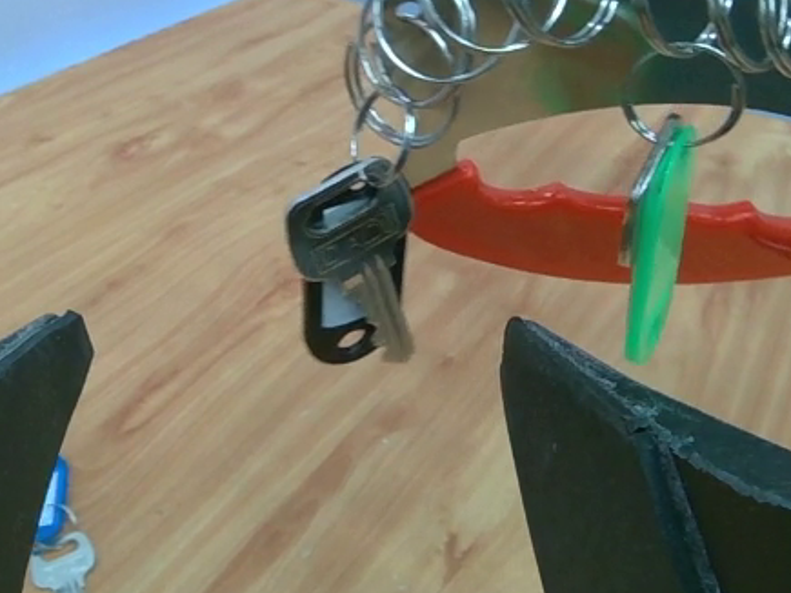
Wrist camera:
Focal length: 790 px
Suppose the arm on whichever side of the frame is closer handles the green-tagged key at pixel x=659, y=197. Is that the left-side arm?
no
Mirror this picture across its horizontal midline: is the green-tagged key at pixel x=659, y=197 now right or left of centre?
right
